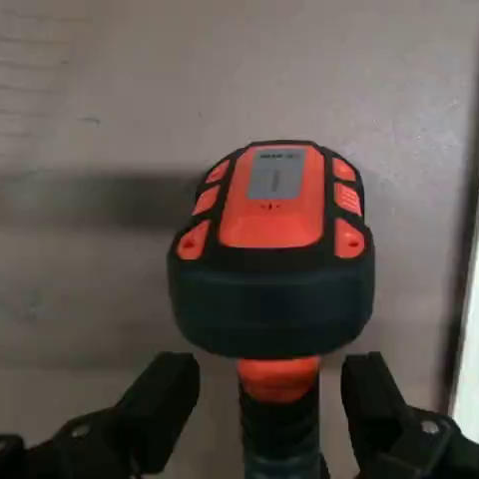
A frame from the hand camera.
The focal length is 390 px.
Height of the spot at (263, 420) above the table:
3.1 in
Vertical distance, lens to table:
7.8 in
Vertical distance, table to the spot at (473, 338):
0.0 in
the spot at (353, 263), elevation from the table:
3.5 in
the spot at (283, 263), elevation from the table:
3.6 in
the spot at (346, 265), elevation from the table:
3.5 in
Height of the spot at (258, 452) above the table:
3.0 in
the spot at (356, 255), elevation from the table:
3.4 in
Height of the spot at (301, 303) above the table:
3.7 in
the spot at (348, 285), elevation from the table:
3.6 in
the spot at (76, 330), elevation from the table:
0.0 in
